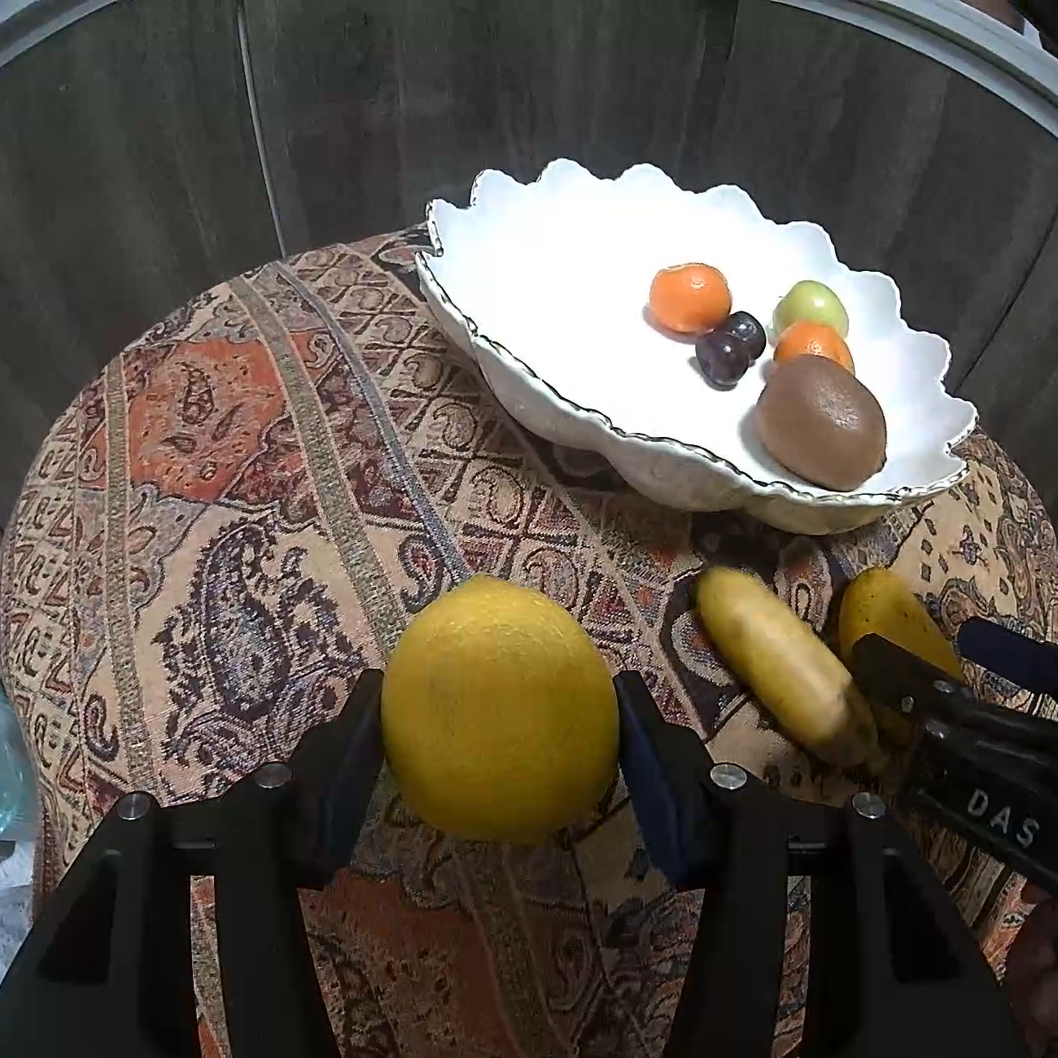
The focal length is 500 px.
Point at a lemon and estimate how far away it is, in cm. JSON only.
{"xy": [498, 714], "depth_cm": 8.8}
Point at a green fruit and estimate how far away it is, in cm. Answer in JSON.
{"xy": [810, 299], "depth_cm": 21.2}
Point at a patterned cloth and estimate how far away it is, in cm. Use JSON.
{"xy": [236, 519], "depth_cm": 18.5}
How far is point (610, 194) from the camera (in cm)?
25.9
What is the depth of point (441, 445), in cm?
20.9
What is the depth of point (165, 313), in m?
0.312
